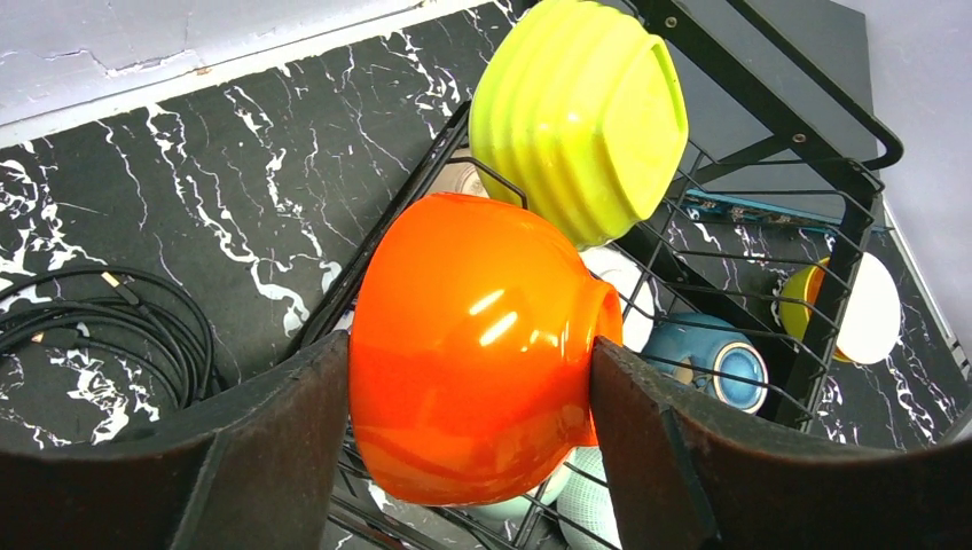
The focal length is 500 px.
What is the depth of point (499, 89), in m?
0.184
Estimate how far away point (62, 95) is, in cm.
35.7
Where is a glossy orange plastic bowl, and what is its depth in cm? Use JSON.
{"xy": [484, 309], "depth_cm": 13.0}
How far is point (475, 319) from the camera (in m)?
0.129
